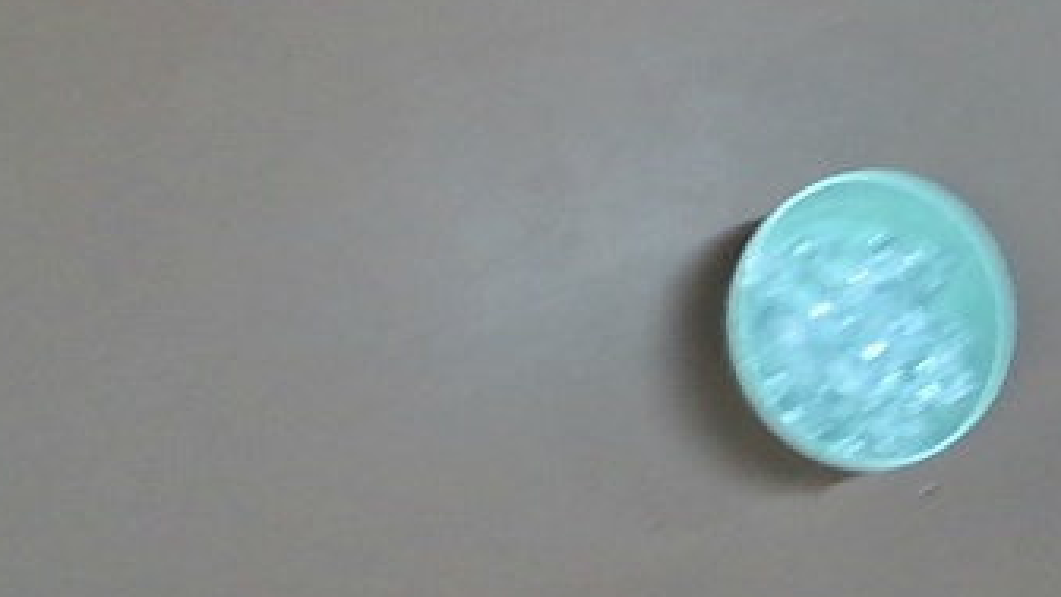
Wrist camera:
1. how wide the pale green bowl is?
13.8 centimetres
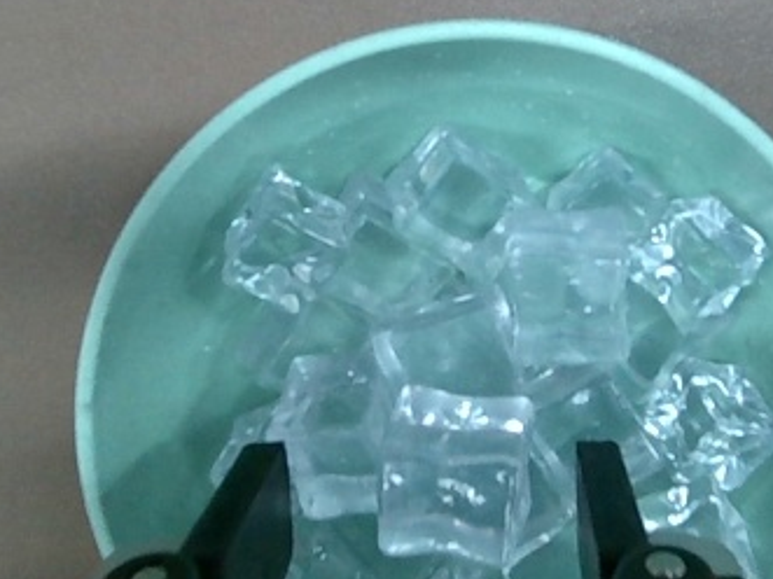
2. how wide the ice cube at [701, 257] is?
2.0 centimetres
